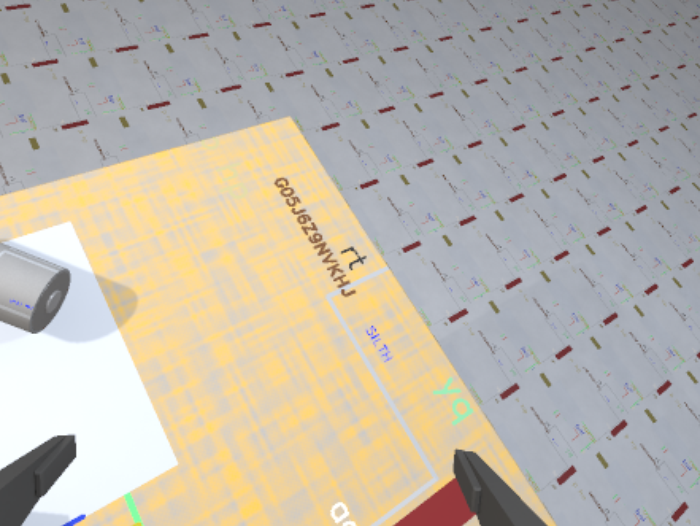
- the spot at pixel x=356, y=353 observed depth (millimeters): 291
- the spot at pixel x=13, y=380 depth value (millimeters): 229
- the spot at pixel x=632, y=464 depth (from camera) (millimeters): 1249
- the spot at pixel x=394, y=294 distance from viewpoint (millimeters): 316
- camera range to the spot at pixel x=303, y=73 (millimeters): 1477
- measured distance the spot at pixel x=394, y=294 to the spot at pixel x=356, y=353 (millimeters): 47
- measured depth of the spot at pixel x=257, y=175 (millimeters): 322
